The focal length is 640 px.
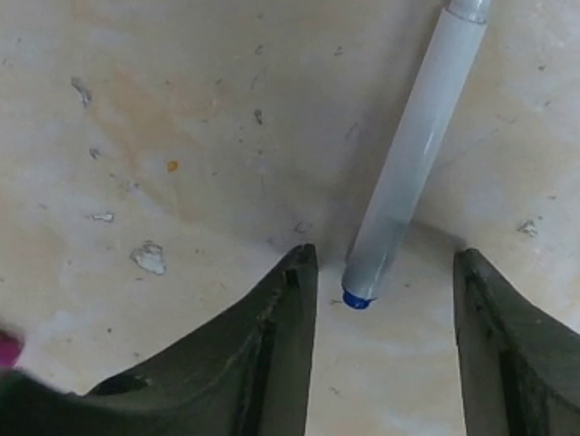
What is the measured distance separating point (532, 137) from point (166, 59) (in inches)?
3.06

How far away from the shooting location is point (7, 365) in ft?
0.58

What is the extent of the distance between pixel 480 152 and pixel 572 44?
1.14 inches

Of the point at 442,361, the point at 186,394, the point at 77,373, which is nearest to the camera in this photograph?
the point at 186,394

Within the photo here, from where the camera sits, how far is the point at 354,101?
5.15 inches

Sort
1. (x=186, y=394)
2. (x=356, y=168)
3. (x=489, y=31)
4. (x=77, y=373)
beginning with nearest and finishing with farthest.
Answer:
(x=186, y=394) < (x=489, y=31) < (x=356, y=168) < (x=77, y=373)

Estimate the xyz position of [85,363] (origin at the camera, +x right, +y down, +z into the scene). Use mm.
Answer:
(-55, 39, 184)

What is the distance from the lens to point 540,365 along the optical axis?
0.261ft

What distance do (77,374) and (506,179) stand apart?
128mm

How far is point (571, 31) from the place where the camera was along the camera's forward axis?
0.12 m

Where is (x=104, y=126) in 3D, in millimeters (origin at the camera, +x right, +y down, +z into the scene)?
(-40, -20, 144)

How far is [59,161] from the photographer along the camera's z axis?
15.1cm

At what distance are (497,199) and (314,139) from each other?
4.3cm

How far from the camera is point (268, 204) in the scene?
0.15 m

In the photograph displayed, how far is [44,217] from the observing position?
0.16 metres

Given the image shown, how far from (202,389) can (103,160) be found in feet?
0.28

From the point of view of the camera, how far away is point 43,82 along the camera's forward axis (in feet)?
0.46

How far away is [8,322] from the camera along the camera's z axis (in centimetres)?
18.0

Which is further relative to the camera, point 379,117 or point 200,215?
point 200,215

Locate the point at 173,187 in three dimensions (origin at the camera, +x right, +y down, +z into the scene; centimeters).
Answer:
(-2.6, -0.7, 14.9)

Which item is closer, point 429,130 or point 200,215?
point 429,130

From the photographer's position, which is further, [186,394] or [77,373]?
[77,373]

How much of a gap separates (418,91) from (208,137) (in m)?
0.05
